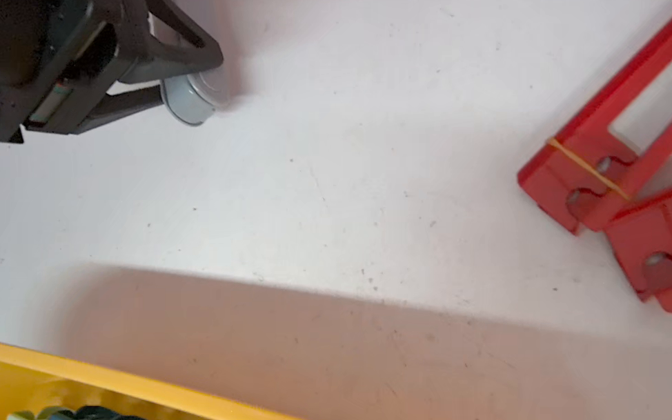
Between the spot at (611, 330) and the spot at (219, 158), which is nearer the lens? the spot at (611, 330)
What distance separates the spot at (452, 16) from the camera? 278 millimeters
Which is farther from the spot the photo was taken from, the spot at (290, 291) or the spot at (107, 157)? the spot at (107, 157)
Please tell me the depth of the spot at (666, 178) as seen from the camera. 210 millimeters
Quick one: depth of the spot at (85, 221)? 342 millimeters
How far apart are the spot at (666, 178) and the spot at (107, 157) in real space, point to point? 351 millimeters
